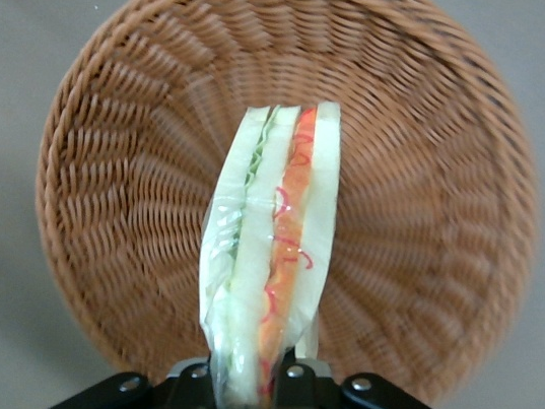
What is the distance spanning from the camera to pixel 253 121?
0.168m

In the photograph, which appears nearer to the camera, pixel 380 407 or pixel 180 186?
pixel 380 407

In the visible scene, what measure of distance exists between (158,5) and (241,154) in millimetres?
116

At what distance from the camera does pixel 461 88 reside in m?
0.203

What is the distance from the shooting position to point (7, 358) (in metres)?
0.348

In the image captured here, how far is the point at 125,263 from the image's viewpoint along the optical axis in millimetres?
289

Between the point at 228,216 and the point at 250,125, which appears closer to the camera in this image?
the point at 228,216

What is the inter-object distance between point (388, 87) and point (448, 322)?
150 mm

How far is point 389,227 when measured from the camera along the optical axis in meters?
0.262

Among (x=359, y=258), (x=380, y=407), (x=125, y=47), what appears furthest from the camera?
(x=359, y=258)

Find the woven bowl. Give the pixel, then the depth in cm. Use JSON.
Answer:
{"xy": [115, 169], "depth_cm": 27.9}

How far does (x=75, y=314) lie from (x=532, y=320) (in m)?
0.314

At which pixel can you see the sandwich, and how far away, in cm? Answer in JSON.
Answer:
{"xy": [271, 272], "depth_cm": 13.4}

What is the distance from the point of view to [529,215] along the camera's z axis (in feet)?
0.661

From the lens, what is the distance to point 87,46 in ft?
0.746

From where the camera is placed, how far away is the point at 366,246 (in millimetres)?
268

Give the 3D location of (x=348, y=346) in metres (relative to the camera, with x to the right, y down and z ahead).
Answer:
(0.055, 0.102, 0.277)

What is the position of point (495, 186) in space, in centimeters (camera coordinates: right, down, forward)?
(12.3, -1.0, 21.1)

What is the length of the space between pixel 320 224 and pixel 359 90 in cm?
13.6
